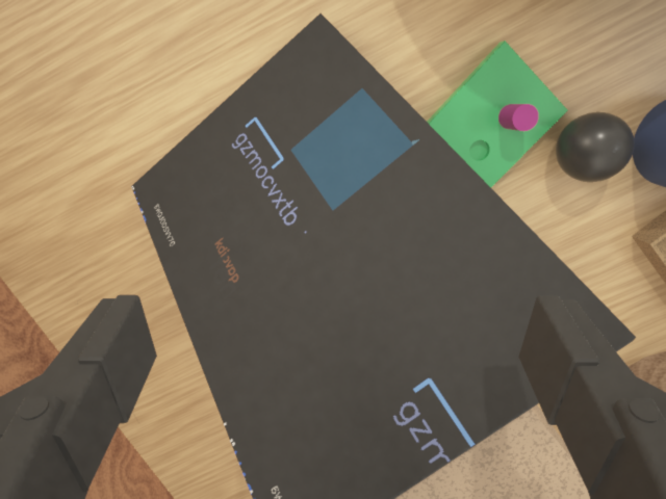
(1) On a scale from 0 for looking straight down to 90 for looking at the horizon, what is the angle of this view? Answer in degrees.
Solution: ~17°
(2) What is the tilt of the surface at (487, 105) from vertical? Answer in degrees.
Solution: ~90°
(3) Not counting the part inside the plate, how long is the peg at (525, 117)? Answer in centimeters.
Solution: ~2 centimeters
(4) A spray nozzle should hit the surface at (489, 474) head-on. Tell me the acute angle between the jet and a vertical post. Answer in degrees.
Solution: ~0°
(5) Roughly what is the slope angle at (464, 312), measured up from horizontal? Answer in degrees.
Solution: ~45°
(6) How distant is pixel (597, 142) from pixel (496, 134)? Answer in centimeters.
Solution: ~5 centimeters
